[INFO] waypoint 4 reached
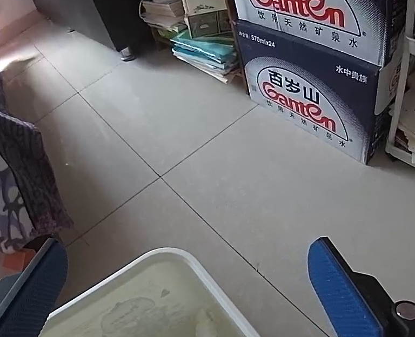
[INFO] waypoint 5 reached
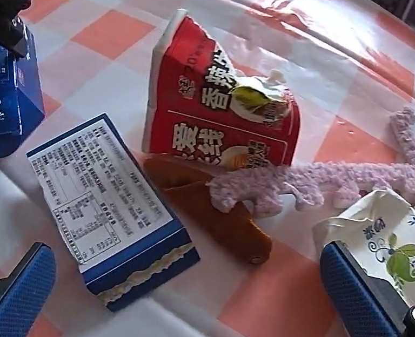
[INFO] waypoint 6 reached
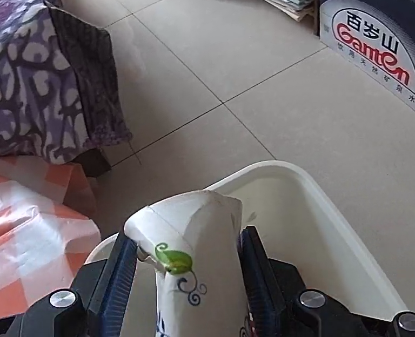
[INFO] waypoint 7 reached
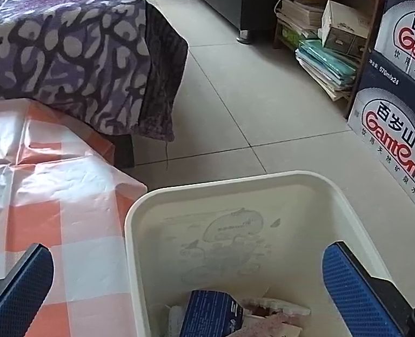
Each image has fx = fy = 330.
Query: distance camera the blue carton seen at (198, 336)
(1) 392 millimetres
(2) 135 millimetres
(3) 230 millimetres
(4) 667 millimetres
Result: (1)
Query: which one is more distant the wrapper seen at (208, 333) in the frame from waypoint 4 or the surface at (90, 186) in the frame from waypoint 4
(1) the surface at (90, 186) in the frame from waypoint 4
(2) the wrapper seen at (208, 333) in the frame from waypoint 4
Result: (1)
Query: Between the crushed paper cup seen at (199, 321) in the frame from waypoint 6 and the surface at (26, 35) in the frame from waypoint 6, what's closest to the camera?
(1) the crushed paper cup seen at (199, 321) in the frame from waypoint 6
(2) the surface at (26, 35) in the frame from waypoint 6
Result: (1)
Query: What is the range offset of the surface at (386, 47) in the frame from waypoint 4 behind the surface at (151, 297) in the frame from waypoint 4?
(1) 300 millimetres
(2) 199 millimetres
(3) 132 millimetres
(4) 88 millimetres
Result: (4)
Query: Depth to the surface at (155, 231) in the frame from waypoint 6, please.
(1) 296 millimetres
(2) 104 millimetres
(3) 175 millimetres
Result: (2)
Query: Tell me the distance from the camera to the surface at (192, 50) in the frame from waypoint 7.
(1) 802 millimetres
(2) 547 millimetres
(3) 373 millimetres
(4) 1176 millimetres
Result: (4)
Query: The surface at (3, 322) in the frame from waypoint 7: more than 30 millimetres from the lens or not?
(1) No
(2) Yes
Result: (2)
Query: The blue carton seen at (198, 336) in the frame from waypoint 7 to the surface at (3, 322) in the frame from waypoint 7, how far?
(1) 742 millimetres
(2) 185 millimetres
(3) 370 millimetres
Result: (3)
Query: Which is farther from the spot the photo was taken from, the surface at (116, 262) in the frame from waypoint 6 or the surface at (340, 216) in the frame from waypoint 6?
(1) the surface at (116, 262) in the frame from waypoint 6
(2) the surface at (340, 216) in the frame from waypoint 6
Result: (2)
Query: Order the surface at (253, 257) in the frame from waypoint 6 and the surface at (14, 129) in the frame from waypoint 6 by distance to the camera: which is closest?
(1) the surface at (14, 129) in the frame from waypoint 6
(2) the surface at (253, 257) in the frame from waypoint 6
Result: (2)
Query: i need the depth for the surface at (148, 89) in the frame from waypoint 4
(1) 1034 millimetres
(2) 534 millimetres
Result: (1)
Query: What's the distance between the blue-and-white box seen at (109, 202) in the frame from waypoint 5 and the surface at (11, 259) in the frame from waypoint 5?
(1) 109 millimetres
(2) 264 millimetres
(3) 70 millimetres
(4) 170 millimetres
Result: (3)
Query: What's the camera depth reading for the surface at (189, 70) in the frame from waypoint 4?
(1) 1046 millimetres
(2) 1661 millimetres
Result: (1)
